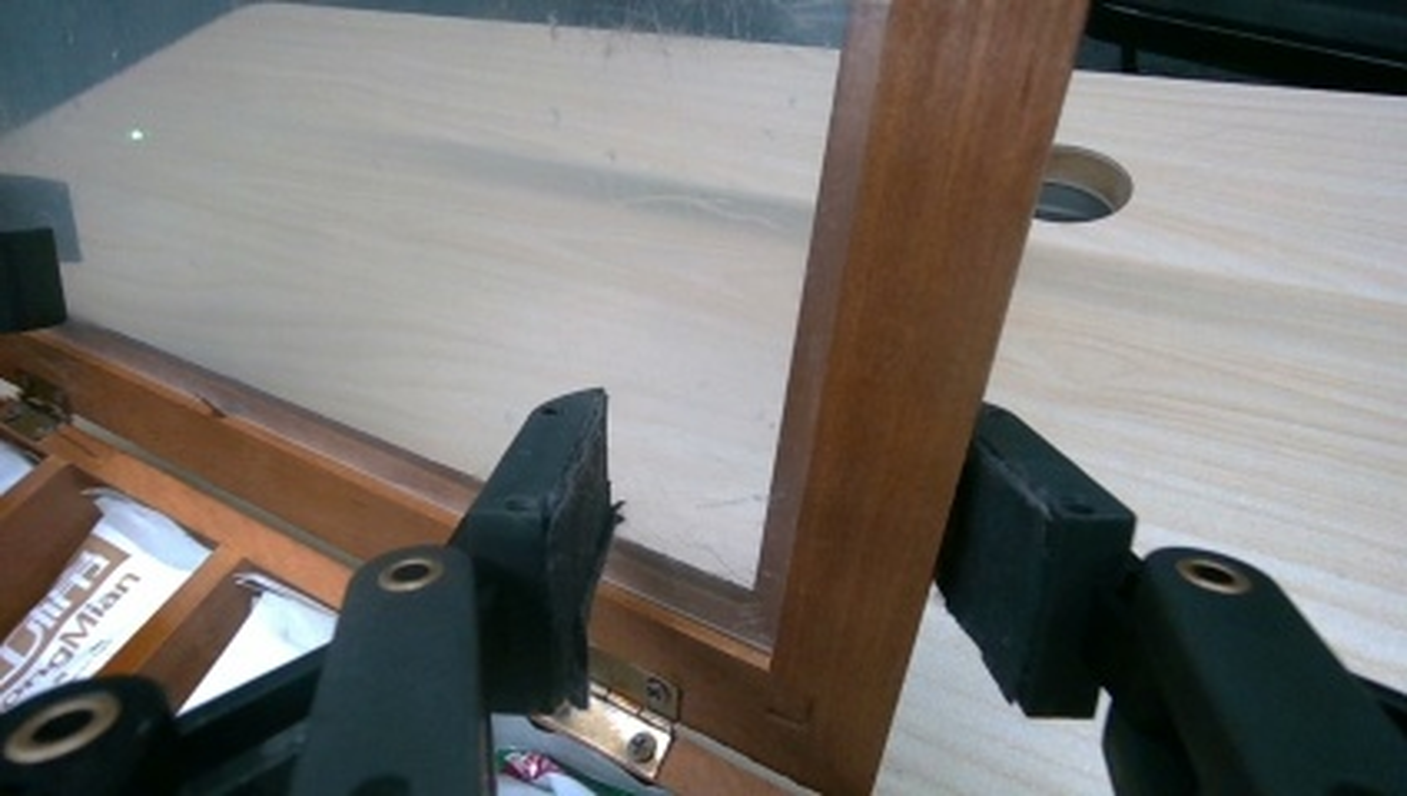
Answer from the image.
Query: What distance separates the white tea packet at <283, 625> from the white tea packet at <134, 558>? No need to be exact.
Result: 6 cm.
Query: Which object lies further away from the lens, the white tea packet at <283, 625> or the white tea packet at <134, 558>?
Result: The white tea packet at <134, 558>.
